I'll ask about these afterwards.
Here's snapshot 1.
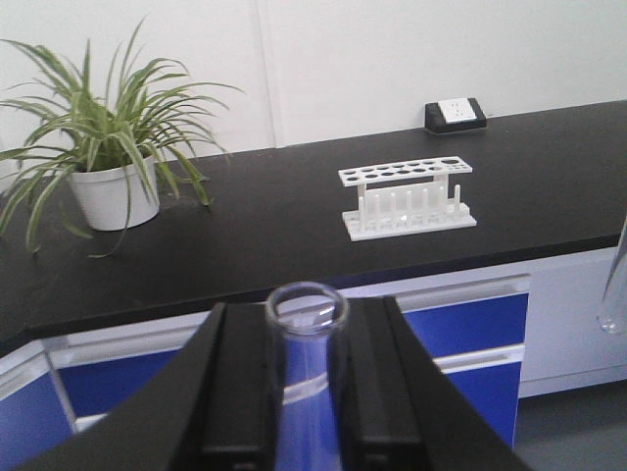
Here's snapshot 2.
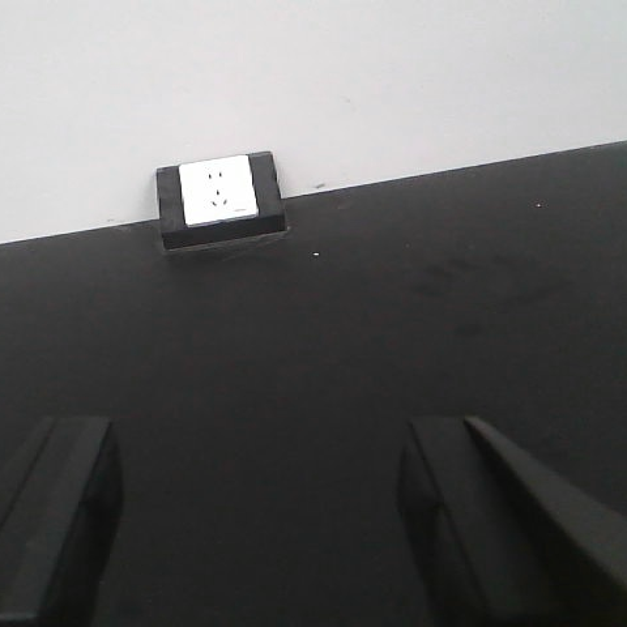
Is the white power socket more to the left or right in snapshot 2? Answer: left
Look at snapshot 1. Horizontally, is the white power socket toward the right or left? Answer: right
